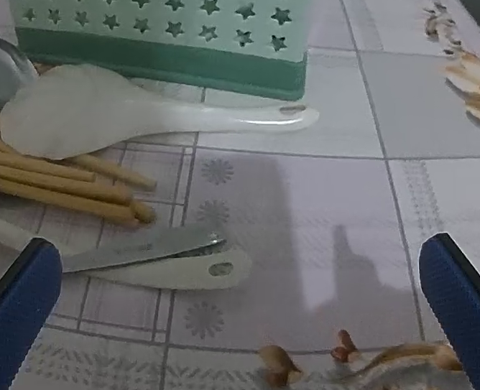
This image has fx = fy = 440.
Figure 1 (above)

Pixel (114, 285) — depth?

6.4in

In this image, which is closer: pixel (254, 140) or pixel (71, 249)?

pixel (71, 249)

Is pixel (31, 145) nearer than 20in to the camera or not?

yes

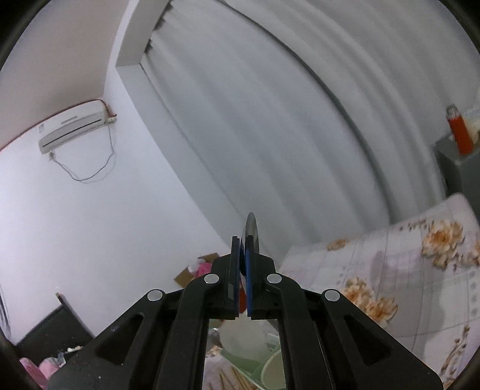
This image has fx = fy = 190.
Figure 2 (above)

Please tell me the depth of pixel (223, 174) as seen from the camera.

46.9in

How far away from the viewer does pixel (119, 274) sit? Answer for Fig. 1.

6.5in

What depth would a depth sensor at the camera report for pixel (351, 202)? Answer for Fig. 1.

7.7in

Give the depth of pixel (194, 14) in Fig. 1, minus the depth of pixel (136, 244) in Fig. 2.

-43.1in

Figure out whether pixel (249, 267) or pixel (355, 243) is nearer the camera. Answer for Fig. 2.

pixel (249, 267)

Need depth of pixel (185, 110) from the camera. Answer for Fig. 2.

45.0in

